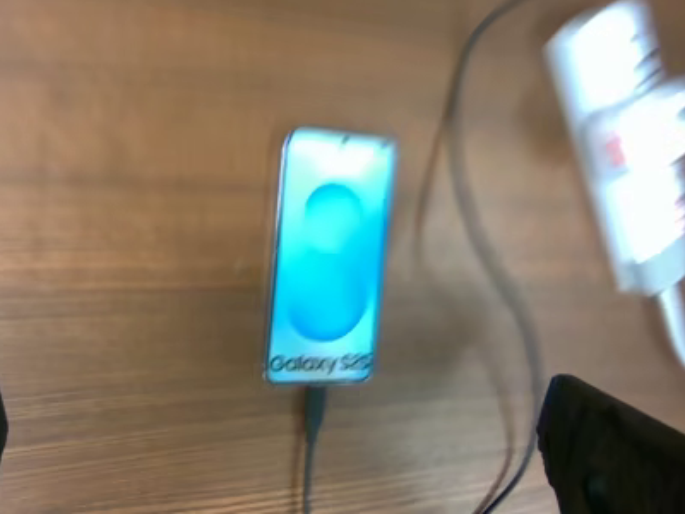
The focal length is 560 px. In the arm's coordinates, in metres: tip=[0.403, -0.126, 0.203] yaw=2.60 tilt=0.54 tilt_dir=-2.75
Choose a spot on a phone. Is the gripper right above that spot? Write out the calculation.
Phone: at (336, 163)
Where the gripper would land: (141, 259)
Offset right in the picture ≈ 0.110 m
Offset up in the picture ≈ 0.053 m
Picture right, in the arm's axes = (cos(yaw), sin(yaw)) = (cos(2.60), sin(2.60)) = (-0.857, 0.516)
Picture up, in the arm's axes = (-sin(yaw), cos(yaw)) = (-0.516, -0.857)
Move = offset right · picture right + offset up · picture up = 0.110 · (-0.857, 0.516) + 0.053 · (-0.516, -0.857) = (-0.122, 0.011) m
New position = tip + move = (0.403, -0.126) + (-0.122, 0.011) = (0.281, -0.115) m
Distance to move = √((-0.122)² + 0.011²) = 0.122 m
Lined up (within 0.02 m)? 0.122 ≥ 0.02, so no
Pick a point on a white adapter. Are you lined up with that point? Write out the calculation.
White adapter: at (637, 127)
Where the gripper would land: (141, 259)
Offset right in the picture ≈ 0.298 m
Offset up in the picture ≈ 0.078 m
Picture right, in the arm's axes = (cos(yaw), sin(yaw)) = (cos(2.60), sin(2.60)) = (-0.857, 0.516)
Picture up, in the arm's axes = (-sin(yaw), cos(yaw)) = (-0.516, -0.857)
Move = offset right · picture right + offset up · picture up = 0.298 · (-0.857, 0.516) + 0.078 · (-0.516, -0.857) = (-0.296, 0.087) m
New position = tip + move = (0.403, -0.126) + (-0.296, 0.087) = (0.107, -0.039) m
Distance to move = √((-0.296)² + 0.087²) = 0.309 m
Lined up (within 0.02 m)? 0.309 ≥ 0.02, so no
